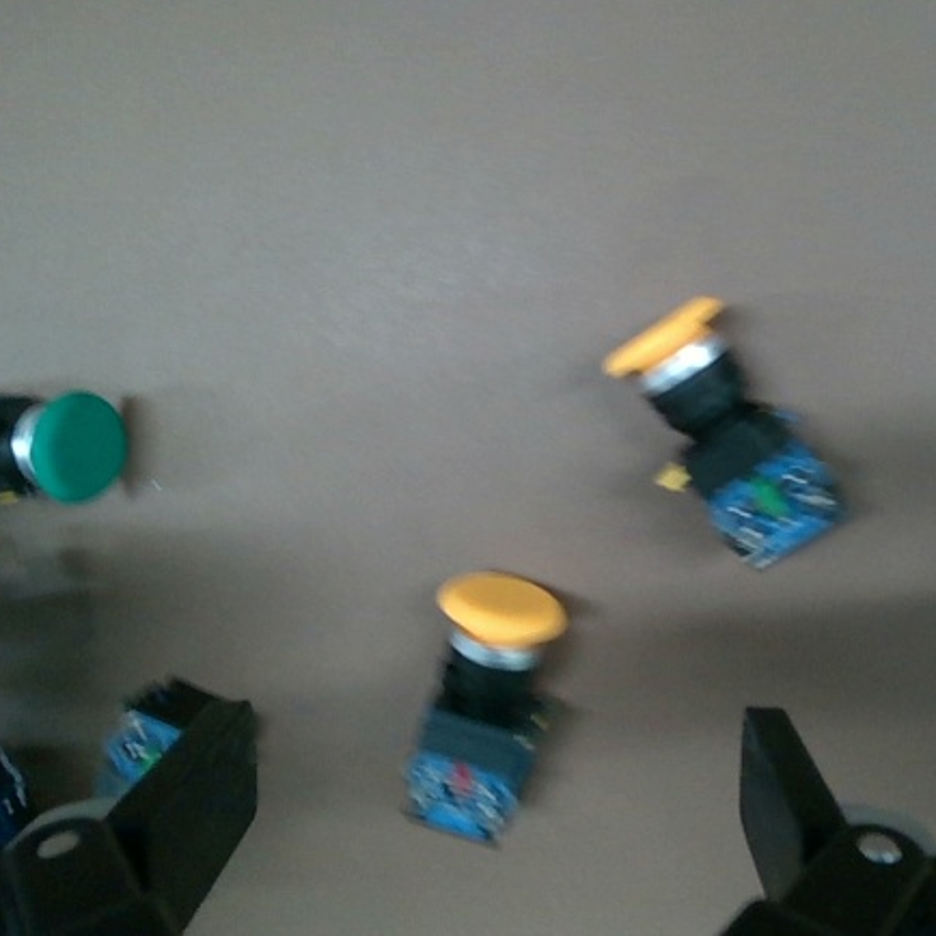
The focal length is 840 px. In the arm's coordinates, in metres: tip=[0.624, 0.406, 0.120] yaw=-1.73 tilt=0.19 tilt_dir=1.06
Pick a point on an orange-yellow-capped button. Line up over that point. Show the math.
Orange-yellow-capped button: at (501, 611)
Where the gripper would land: (590, 580)
Gap right in the picture ~ -0.026 m
Gap up in the picture ~ -0.004 m
Picture right, in the arm's axes = (cos(yaw), sin(yaw)) = (cos(-1.73), sin(-1.73)) = (-0.159, -0.987)
Picture up, in the arm's axes = (-sin(yaw), cos(yaw)) = (0.987, -0.159)
Move = gap right * picture right + gap up * picture up = -0.026 * (-0.159, -0.987) + (-0.004) * (0.987, -0.159) = (0.000, 0.026) m
New position = tip + move = (0.624, 0.406) + (0.000, 0.026) = (0.624, 0.432) m
Distance to move = sqrt(0.000**2 + 0.026**2) = 0.026 m
Lined up to begin with (within 0.02 m)? 0.026 >= 0.02, so no
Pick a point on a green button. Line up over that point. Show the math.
Green button: at (78, 445)
Where the gripper would land: (590, 580)
Gap right in the picture ~ -0.174 m
Gap up in the picture ~ 0.049 m
Picture right, in the arm's axes = (cos(yaw), sin(yaw)) = (cos(-1.73), sin(-1.73)) = (-0.159, -0.987)
Picture up, in the arm's axes = (-sin(yaw), cos(yaw)) = (0.987, -0.159)
Move = gap right * picture right + gap up * picture up = -0.174 * (-0.159, -0.987) + 0.049 * (0.987, -0.159) = (0.076, 0.164) m
New position = tip + move = (0.624, 0.406) + (0.076, 0.164) = (0.700, 0.570) m
Distance to move = sqrt(0.076**2 + 0.164**2) = 0.181 m
Lined up to begin with (within 0.02 m)? 0.181 >= 0.02, so no
